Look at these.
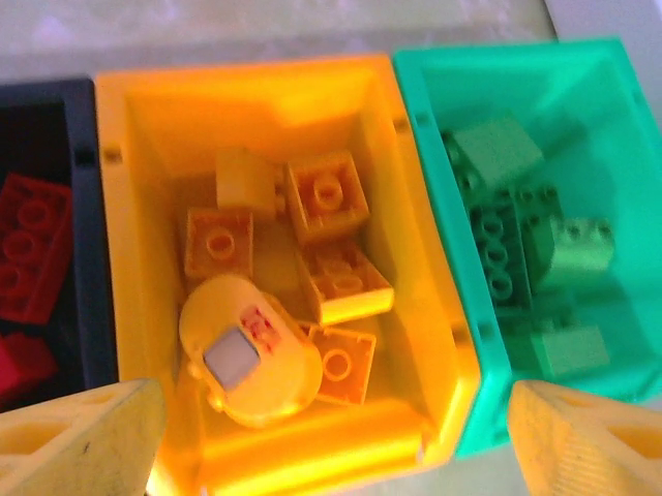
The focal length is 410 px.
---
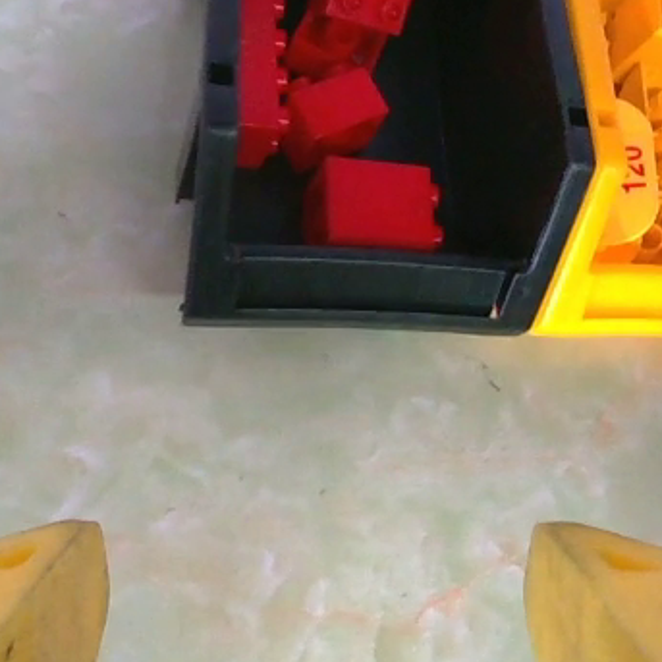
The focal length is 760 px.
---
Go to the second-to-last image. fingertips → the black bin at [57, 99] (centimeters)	14
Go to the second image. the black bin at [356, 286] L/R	right
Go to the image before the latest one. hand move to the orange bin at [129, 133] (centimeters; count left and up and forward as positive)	8, 4, 8
